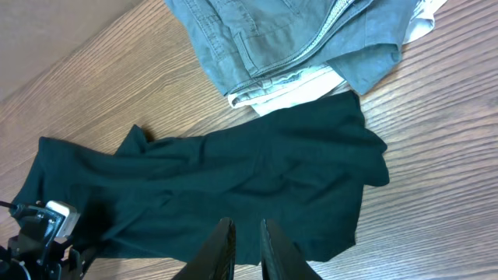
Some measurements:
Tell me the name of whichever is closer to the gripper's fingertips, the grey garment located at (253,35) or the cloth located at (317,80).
grey garment

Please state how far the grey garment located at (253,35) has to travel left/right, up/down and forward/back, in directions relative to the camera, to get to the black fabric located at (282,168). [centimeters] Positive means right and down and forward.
4.1, 15.0, 7.0

